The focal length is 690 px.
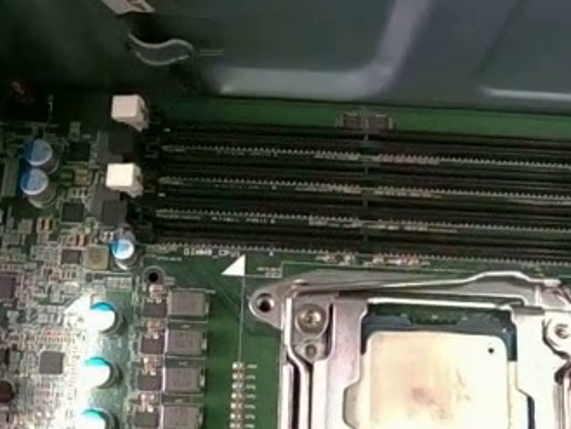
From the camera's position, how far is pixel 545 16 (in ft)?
0.570

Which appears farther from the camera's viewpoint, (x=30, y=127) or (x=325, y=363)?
(x=30, y=127)

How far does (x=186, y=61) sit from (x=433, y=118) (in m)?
0.075

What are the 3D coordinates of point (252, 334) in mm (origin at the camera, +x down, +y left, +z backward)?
(34, 9, -191)

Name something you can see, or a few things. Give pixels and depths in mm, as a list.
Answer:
- cpu cover (563, 412): 183 mm

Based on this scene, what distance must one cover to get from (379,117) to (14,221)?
11.2 cm

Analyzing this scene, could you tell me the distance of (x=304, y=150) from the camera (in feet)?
0.678

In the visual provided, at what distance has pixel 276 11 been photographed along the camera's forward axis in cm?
18.1

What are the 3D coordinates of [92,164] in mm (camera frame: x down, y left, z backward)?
(-15, 57, -204)

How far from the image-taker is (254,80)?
211 millimetres

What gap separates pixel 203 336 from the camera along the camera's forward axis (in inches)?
7.32

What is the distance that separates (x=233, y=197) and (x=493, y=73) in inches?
3.19

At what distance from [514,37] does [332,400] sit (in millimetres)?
105

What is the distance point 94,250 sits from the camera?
19.4 centimetres

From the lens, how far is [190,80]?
20.9cm

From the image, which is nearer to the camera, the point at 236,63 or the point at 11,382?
the point at 11,382

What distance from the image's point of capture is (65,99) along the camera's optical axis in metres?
0.210
